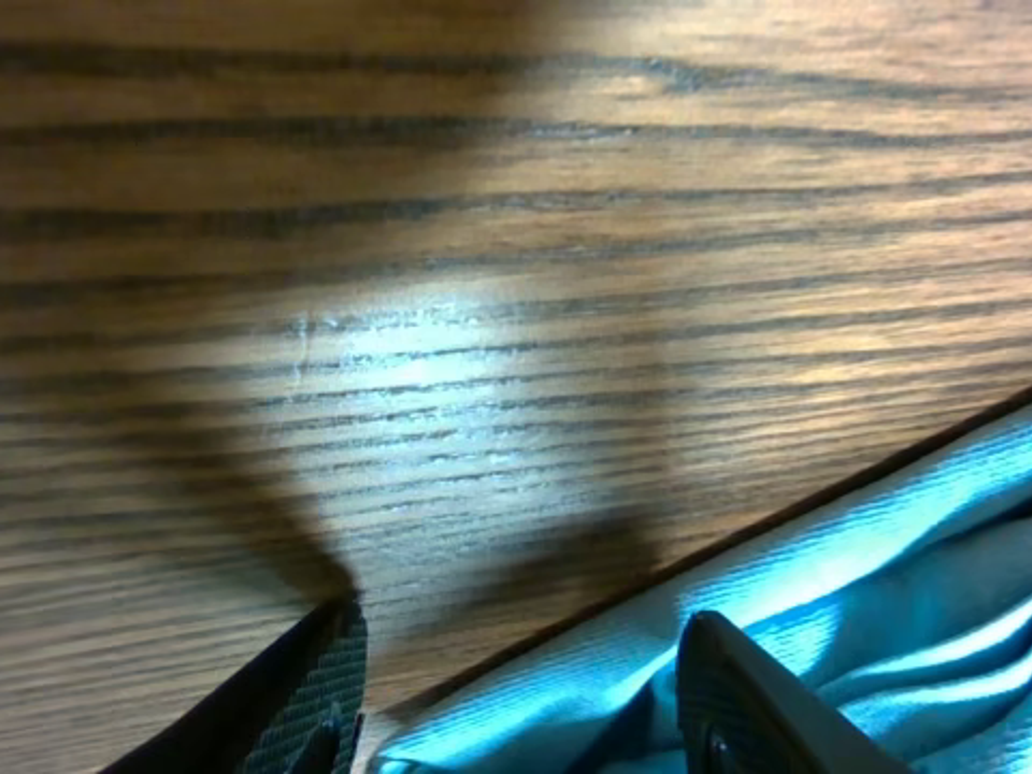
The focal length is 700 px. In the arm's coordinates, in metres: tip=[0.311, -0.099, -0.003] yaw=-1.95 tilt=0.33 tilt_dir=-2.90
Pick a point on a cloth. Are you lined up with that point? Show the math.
Cloth: at (985, 592)
Going straight down, the gripper lands at: (509, 583)
Error right in the image: about 0.072 m
Error up in the image: about -0.005 m
Image right, in the arm's axes = (cos(yaw), sin(yaw)) = (cos(-1.95), sin(-1.95)) = (-0.370, -0.929)
Image up, in the arm's axes = (-sin(yaw), cos(yaw)) = (0.929, -0.370)
Move = error right * image right + error up * image up = 0.072 * (-0.370, -0.929) + (-0.005) * (0.929, -0.370) = (-0.031, -0.065) m
Goal = tip + move = (0.311, -0.099) + (-0.031, -0.065) = (0.280, -0.164) m
Length of the move = sqrt((-0.031)^2 + (-0.065)^2) = 0.072 m
Lined up (within 0.02 m)? 0.072 >= 0.02, so no
